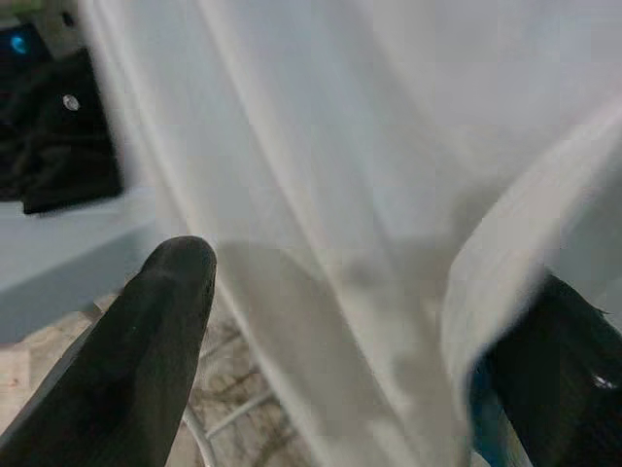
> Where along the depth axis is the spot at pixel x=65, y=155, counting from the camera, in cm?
36.9 cm
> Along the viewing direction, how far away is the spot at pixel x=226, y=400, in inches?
36.5 in
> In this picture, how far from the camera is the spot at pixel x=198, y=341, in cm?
8.8 cm
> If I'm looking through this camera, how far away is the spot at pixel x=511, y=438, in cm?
7.6 cm
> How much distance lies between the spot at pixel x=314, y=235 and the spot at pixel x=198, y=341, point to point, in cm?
4.6 cm
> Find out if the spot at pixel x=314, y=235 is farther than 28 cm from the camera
no
